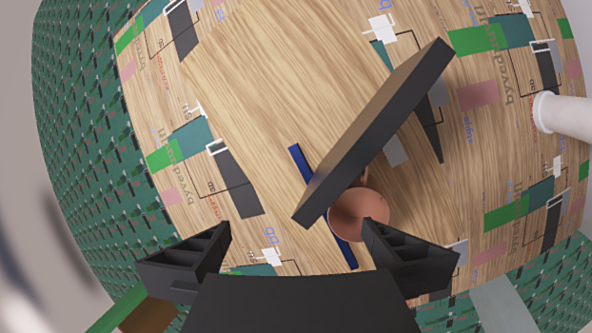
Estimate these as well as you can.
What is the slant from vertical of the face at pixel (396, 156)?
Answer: 90°.
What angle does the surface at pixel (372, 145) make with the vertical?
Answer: 90°.
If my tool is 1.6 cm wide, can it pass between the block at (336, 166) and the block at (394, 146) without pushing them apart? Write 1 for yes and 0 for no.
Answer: 1
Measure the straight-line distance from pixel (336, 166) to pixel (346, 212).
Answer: 25.0 cm.
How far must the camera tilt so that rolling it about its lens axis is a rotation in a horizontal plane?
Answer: 21°.
